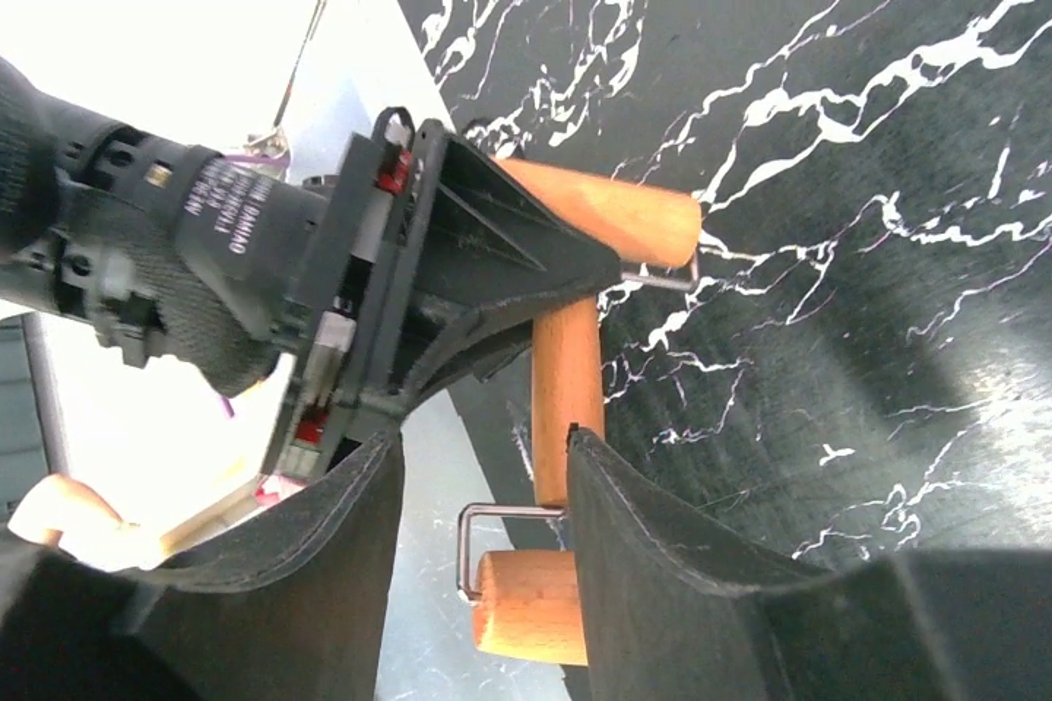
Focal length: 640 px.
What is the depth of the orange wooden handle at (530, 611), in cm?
16.6
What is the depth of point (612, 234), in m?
0.24
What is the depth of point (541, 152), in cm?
40.1
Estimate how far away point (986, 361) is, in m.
0.23
